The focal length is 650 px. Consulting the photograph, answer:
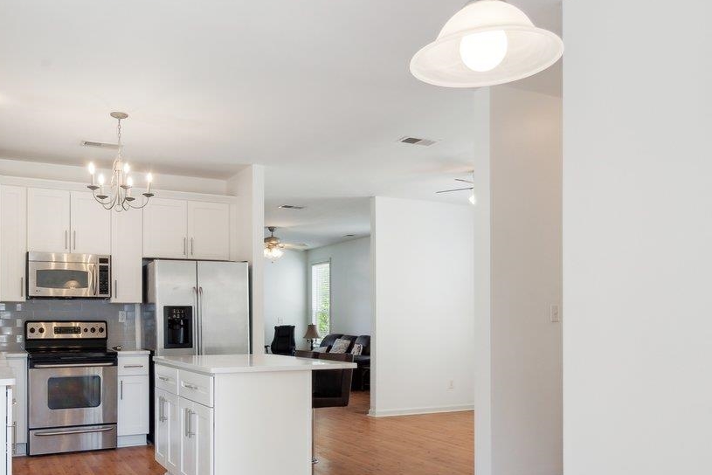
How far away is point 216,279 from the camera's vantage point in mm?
5960

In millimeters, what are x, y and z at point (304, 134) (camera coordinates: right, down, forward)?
(-431, -807, 5271)

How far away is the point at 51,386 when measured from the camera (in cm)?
508

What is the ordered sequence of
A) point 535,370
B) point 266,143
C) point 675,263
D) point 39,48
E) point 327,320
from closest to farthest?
point 675,263 → point 39,48 → point 535,370 → point 266,143 → point 327,320

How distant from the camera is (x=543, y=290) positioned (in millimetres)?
4352

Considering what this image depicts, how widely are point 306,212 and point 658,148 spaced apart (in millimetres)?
6335

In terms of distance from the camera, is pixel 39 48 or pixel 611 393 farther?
pixel 39 48

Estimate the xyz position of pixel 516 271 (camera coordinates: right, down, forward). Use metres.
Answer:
(1.01, 0.23, 4.23)

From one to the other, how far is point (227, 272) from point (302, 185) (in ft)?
5.11

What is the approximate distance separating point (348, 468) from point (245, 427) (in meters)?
1.62

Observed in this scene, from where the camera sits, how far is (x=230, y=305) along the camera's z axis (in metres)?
5.99

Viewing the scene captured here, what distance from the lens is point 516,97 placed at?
4279mm

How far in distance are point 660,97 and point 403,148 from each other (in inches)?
120

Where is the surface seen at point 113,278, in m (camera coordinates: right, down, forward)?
(-2.27, 0.38, 5.82)

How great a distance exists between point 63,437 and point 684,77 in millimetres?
5011

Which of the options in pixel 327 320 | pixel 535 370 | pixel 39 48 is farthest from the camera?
pixel 327 320

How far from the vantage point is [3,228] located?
5393 millimetres

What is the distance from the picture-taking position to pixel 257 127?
5.05 metres

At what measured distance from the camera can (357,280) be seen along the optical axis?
10.8 metres

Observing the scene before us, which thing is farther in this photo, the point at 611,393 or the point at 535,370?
the point at 535,370

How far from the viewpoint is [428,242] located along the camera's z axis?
808 cm

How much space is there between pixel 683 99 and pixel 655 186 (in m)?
0.34

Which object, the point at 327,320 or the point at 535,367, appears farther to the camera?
the point at 327,320
